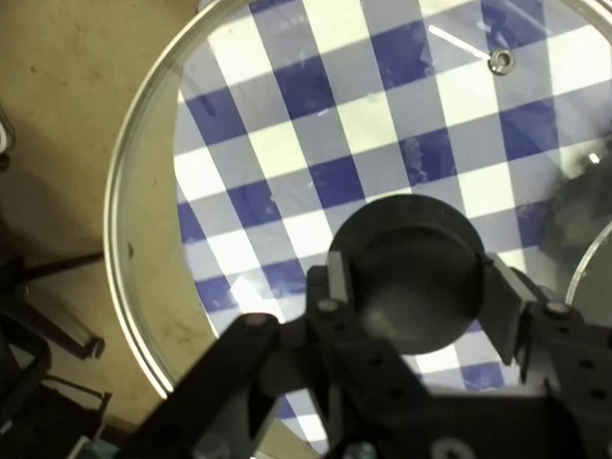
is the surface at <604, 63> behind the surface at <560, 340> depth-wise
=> Yes
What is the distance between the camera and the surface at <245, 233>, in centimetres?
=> ~44.7 centimeters
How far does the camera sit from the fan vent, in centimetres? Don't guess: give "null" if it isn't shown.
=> null
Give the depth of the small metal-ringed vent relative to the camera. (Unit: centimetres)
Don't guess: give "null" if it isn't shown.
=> ~34.0 centimeters
